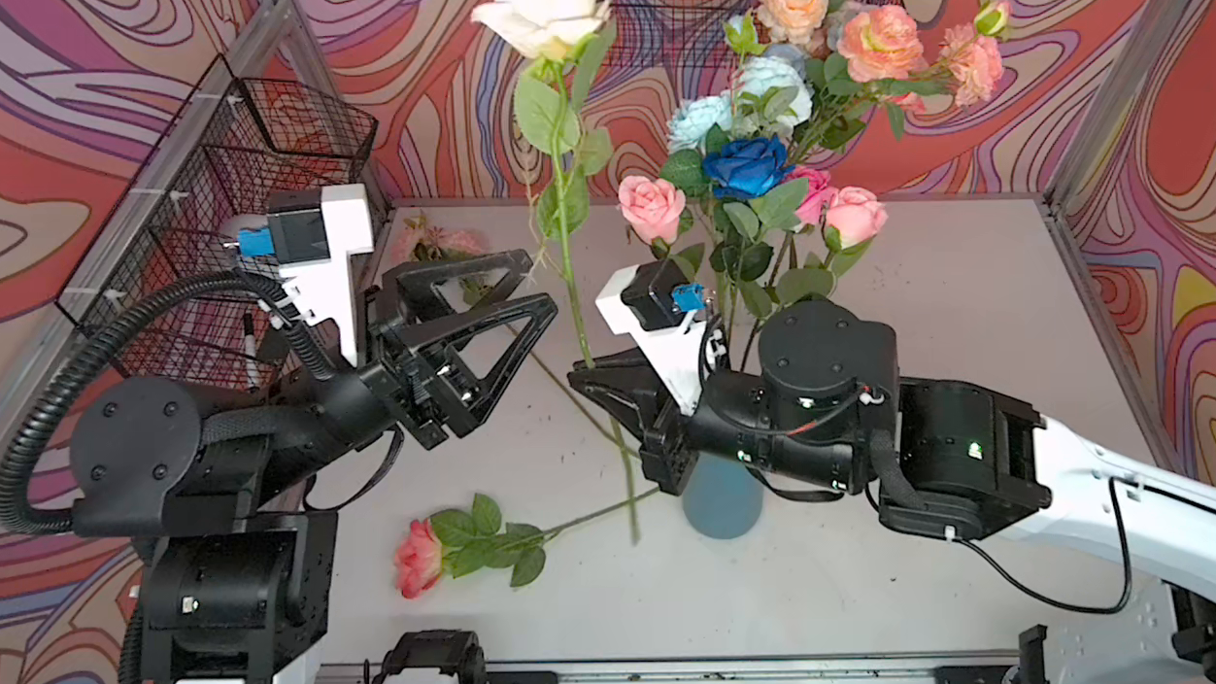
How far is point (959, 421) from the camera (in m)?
0.40
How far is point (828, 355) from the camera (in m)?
0.36
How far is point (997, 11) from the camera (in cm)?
62.6
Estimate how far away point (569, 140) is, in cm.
43.8
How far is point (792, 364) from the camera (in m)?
0.36
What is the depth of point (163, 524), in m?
0.30
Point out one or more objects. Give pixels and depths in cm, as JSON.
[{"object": "blue artificial rose", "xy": [757, 187], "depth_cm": 58.8}, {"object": "pale blue white spray stem", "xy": [766, 92], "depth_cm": 63.6}, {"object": "large peach double rose stem", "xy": [882, 56], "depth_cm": 67.1}, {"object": "cream peach rose stem", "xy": [793, 1], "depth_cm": 72.3}]
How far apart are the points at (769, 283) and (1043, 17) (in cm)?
69.2
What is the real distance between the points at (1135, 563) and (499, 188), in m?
1.08
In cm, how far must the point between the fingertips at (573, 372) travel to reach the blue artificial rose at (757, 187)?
21.4
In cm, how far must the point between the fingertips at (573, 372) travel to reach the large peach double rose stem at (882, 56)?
41.4
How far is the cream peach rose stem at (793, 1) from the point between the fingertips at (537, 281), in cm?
44.9
